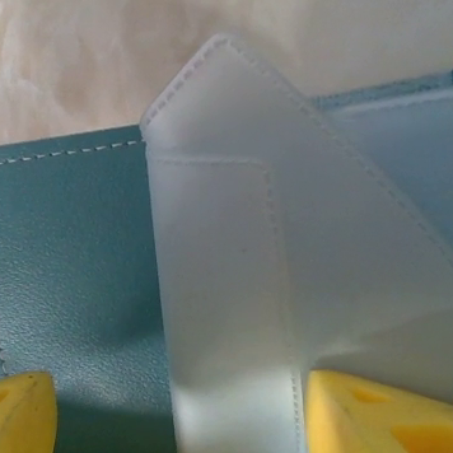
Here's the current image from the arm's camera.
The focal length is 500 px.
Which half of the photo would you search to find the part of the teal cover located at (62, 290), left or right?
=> left
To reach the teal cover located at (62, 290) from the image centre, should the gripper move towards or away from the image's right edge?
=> away from
